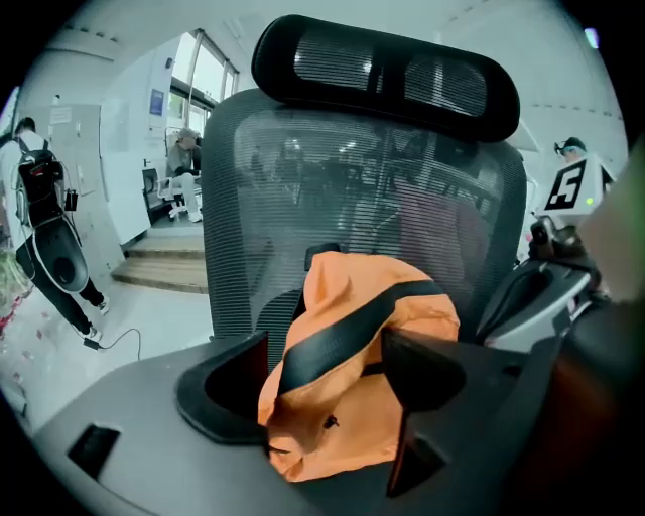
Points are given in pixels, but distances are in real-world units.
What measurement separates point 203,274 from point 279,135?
1.335 meters

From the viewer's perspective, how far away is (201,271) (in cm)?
107.1

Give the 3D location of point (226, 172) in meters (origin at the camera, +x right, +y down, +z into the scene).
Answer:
(-0.121, -0.101, 0.153)

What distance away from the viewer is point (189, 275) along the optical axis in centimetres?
101.3

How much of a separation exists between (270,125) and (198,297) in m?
1.327

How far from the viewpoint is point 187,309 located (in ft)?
2.830

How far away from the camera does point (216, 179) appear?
0.153m

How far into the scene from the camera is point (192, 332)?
751 millimetres

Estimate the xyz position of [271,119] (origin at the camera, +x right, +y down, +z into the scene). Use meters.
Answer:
(-0.069, -0.175, 0.151)

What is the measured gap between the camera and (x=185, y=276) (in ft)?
3.264

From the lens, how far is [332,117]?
15.9 cm

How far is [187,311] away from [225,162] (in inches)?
48.87

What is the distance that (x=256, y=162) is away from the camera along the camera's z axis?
0.161 metres

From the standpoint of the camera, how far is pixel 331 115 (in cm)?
15.8

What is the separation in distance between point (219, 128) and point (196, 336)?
113.8 cm

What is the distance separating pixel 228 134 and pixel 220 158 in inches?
1.37

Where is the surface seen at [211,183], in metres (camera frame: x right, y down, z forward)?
(-0.141, -0.088, 0.153)
